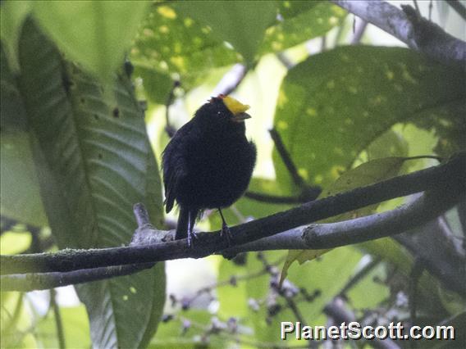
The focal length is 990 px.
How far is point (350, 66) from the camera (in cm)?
62.6
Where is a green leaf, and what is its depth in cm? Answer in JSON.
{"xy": [344, 185], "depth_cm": 52.6}
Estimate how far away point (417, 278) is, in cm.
58.3
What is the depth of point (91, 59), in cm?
36.6
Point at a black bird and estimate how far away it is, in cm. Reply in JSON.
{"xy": [207, 163], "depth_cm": 61.5}
